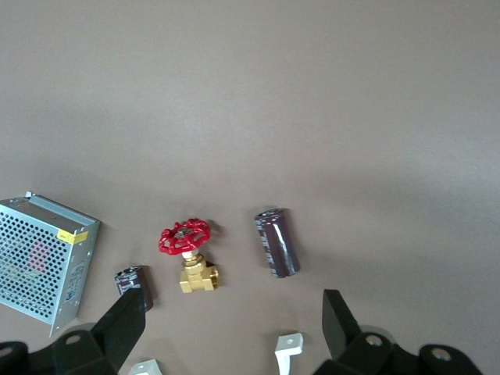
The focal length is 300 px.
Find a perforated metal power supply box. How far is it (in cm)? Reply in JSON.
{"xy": [43, 258], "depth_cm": 31.3}
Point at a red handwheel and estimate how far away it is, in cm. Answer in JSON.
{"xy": [186, 242], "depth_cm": 27.8}
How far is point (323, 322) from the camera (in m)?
0.147
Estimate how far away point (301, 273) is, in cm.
30.9
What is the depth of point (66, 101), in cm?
32.6
